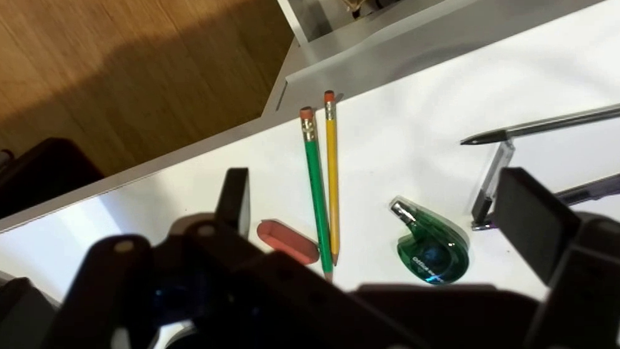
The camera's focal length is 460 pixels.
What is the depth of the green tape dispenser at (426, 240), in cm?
38.7
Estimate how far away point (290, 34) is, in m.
1.073
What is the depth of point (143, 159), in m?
1.313
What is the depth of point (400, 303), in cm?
9.1
